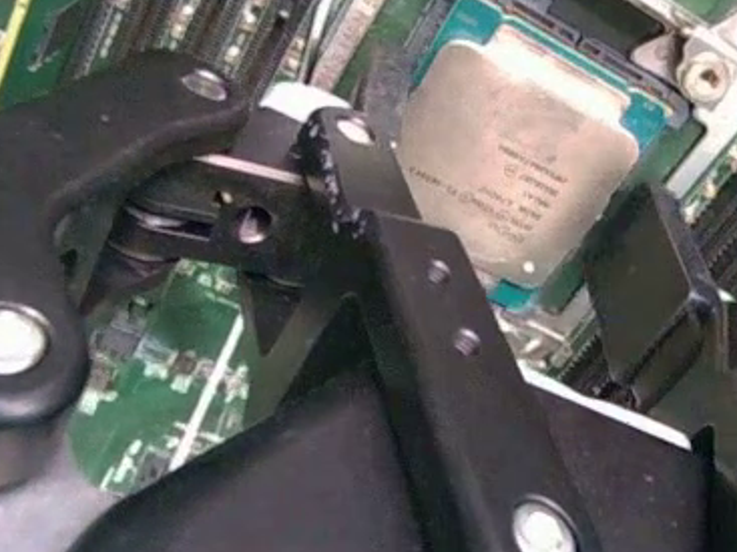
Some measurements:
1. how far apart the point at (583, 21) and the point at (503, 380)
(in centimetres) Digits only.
8.5
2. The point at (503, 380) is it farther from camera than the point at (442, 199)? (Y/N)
N
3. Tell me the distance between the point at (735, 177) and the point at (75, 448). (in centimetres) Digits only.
16.7
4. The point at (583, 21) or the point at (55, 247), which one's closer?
point at (55, 247)
